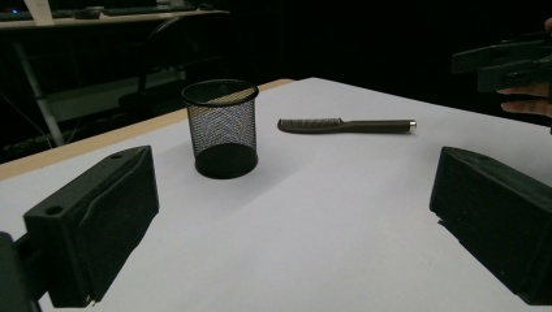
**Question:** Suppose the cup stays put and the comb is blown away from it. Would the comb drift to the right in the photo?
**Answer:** yes

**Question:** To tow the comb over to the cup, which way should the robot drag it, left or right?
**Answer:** left

